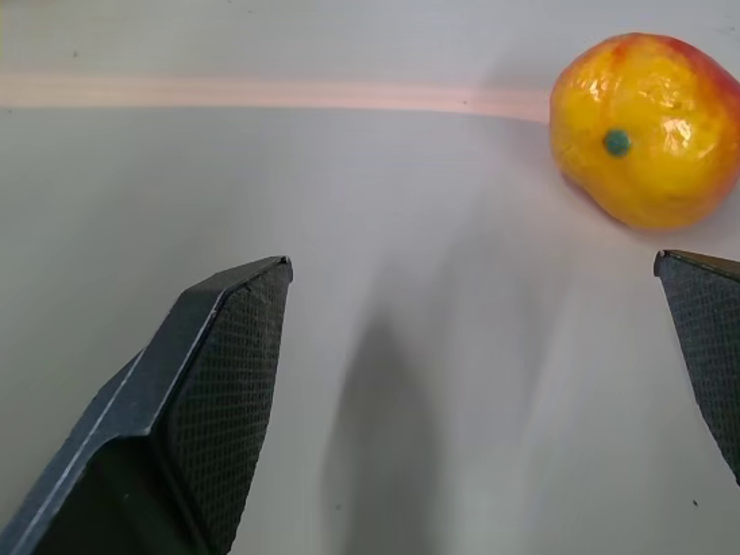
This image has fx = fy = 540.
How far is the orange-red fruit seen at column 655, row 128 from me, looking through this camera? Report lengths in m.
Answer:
0.145 m
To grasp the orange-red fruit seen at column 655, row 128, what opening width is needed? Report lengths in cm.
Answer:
5.9 cm
